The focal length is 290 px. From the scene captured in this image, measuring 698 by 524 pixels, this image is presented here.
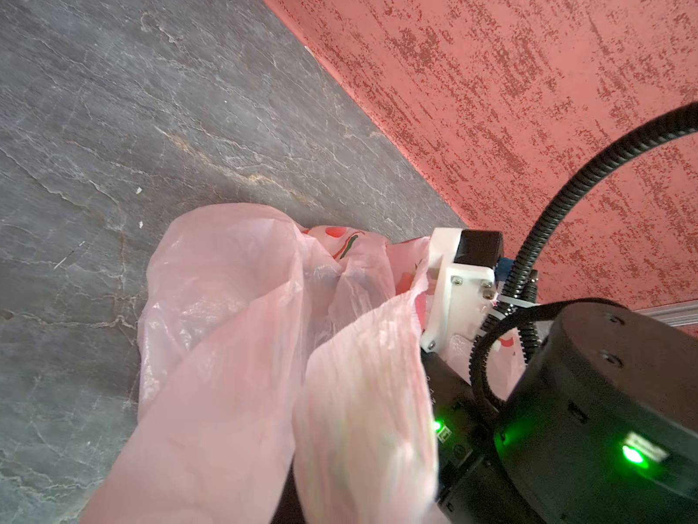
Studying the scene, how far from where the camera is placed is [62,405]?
164 mm

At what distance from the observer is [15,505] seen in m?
0.141

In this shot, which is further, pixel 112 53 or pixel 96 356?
pixel 112 53

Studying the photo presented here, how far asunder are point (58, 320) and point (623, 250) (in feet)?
2.828

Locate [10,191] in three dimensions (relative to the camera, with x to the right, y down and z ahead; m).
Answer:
(-0.227, -0.044, 0.176)

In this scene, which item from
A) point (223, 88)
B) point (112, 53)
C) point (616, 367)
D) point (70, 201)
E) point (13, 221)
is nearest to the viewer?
point (616, 367)

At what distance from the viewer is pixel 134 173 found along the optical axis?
232 millimetres

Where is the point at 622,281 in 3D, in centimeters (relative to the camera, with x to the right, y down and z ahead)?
(58.3, 4.0, 69.6)

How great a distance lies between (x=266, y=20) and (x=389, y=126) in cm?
25.7

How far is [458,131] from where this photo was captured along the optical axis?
1.754ft

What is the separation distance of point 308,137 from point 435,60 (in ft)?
0.779

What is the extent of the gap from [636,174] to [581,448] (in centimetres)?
60.5

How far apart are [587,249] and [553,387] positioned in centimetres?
68.9

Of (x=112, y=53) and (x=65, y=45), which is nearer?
(x=65, y=45)

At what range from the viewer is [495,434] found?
13.4cm

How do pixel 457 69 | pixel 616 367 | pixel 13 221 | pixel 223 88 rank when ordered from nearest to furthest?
1. pixel 616 367
2. pixel 13 221
3. pixel 223 88
4. pixel 457 69

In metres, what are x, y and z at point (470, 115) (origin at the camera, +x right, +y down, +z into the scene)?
(0.197, -0.227, 0.510)

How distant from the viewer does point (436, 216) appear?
566 mm

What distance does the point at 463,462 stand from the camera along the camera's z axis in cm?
14.7

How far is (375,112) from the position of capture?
0.544 m

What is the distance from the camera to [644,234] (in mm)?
602

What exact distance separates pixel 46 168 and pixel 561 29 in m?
0.581
